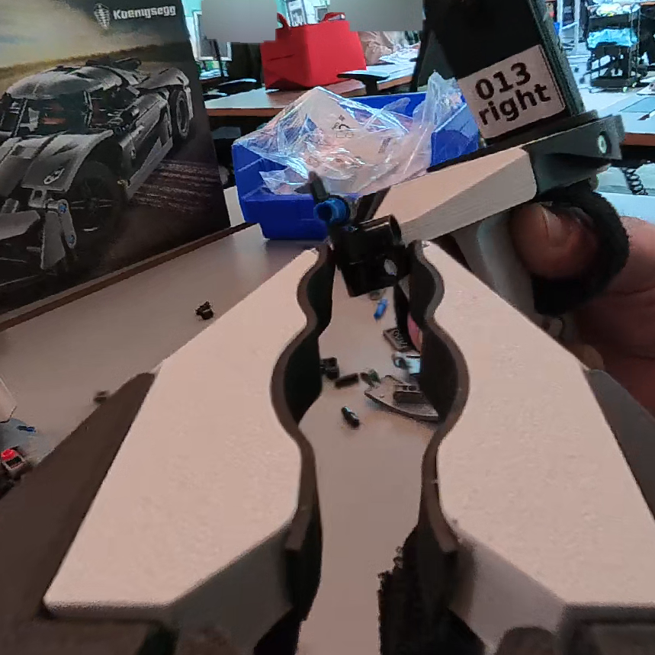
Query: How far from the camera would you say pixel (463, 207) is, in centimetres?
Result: 15.8 cm
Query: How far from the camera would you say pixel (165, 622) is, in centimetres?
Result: 6.4 cm
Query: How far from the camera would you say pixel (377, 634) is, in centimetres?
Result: 23.4 cm
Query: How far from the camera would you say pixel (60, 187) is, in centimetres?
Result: 59.1 cm
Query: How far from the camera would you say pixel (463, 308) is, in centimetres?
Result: 10.7 cm
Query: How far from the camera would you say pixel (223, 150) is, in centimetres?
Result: 276.7 cm
